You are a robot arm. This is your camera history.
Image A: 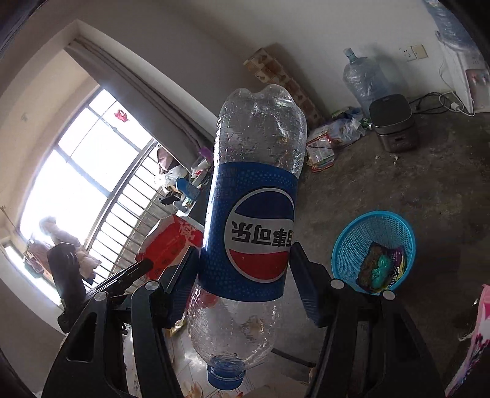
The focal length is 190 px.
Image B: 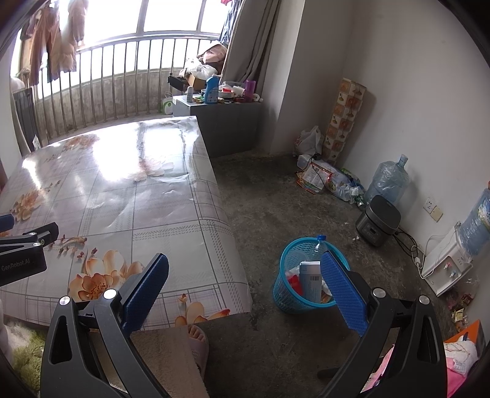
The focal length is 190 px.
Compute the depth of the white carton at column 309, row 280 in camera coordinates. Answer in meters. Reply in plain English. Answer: The white carton at column 309, row 280 appears at a camera distance of 0.50 m.
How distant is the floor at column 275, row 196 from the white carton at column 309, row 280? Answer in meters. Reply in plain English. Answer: As the crow flies, the white carton at column 309, row 280 to the floor at column 275, row 196 is 0.68 m.
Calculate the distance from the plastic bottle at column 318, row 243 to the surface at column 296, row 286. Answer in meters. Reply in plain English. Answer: Straight-line distance, the plastic bottle at column 318, row 243 to the surface at column 296, row 286: 0.17 m.
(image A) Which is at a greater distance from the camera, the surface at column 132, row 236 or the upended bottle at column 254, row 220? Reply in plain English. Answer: Ranking the surface at column 132, row 236 and the upended bottle at column 254, row 220 by depth, the farther comes out as the surface at column 132, row 236.
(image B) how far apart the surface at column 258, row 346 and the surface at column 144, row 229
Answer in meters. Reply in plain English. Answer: The Euclidean distance from the surface at column 258, row 346 to the surface at column 144, row 229 measures 0.57 m.
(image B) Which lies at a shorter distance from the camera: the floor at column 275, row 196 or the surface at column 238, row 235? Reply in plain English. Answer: Looking at the floor at column 275, row 196 and the surface at column 238, row 235, the camera sits closer to the surface at column 238, row 235.
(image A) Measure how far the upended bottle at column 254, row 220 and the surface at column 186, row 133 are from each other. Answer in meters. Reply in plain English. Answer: A string stretched from the upended bottle at column 254, row 220 to the surface at column 186, row 133 would measure 1.59 m.
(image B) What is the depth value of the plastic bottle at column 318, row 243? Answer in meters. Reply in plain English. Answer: The distance from the camera to the plastic bottle at column 318, row 243 is 0.60 m.
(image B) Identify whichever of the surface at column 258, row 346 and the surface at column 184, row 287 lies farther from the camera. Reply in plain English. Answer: Comparing the surface at column 184, row 287 and the surface at column 258, row 346, the more distant object is the surface at column 258, row 346.
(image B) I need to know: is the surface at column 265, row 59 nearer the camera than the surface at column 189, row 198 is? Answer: No
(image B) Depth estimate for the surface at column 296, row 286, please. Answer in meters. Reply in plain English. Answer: The z-distance from the camera to the surface at column 296, row 286 is 0.52 m.
